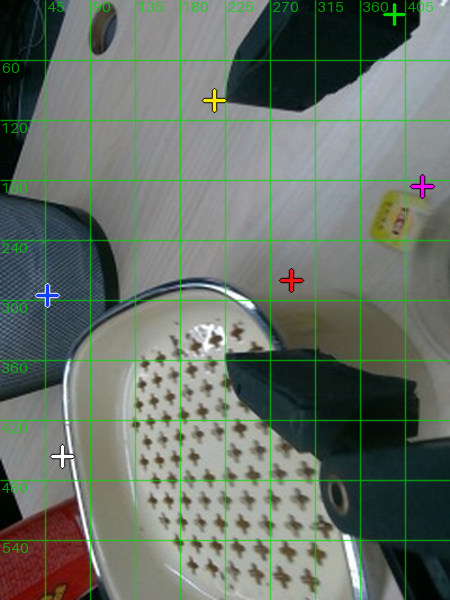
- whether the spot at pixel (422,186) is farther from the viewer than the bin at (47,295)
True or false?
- false
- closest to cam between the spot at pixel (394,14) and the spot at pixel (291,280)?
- the spot at pixel (394,14)
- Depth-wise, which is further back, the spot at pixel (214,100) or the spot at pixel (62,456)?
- the spot at pixel (62,456)
